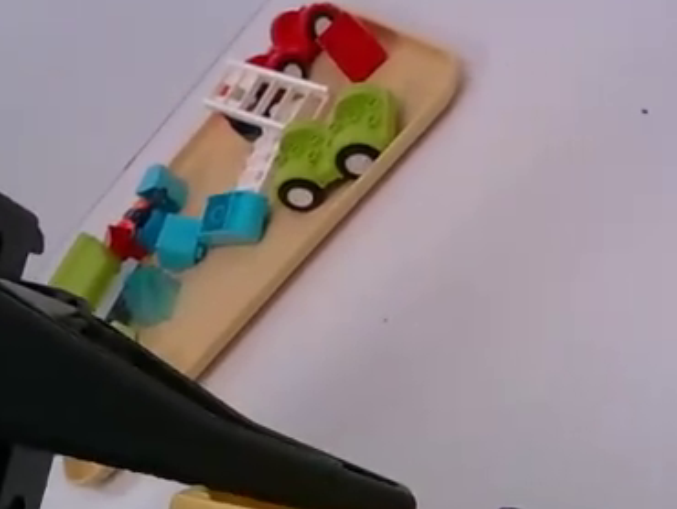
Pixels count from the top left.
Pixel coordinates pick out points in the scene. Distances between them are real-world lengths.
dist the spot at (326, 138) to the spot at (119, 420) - 381 mm
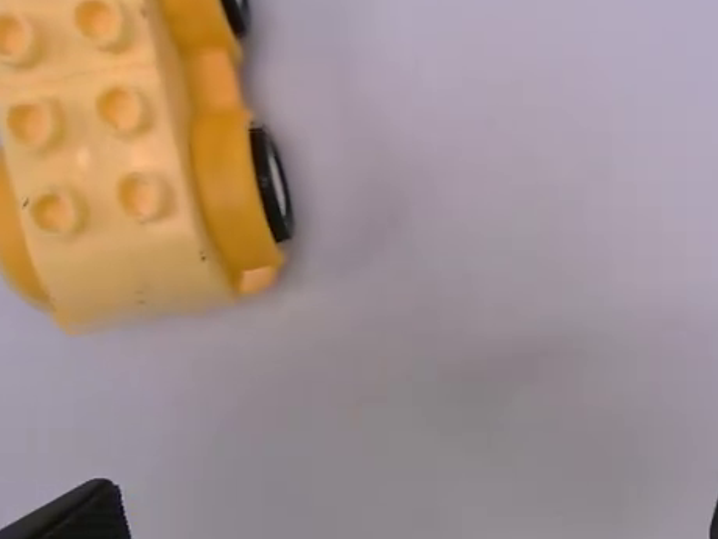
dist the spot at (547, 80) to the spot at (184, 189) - 93 mm
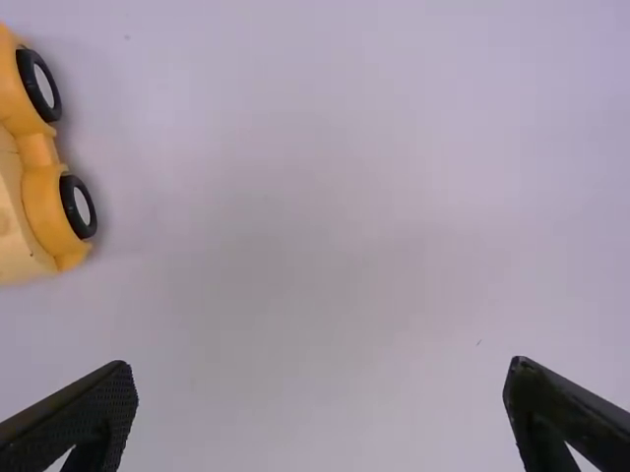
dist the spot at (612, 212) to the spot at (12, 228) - 329 mm
